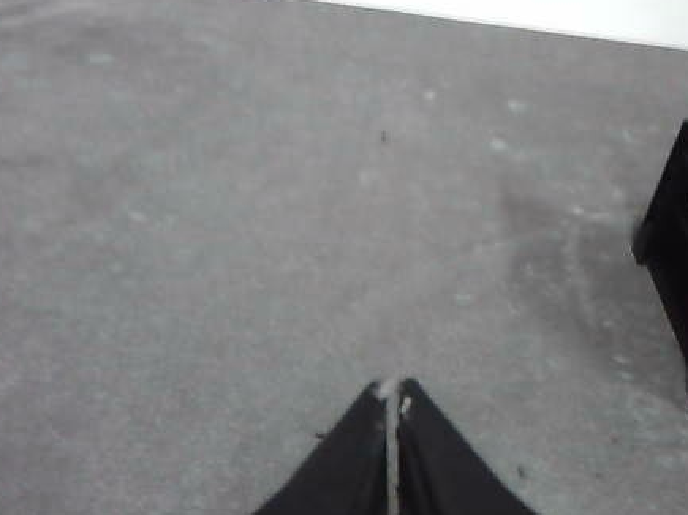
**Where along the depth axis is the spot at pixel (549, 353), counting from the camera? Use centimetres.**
30.6 cm.

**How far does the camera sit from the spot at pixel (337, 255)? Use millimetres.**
353 mm.

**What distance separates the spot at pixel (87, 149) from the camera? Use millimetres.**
415 mm.

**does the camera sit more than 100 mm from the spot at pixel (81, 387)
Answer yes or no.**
Yes.

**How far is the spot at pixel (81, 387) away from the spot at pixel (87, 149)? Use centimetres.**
18.6 cm.

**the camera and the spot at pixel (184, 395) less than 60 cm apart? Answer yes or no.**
Yes.

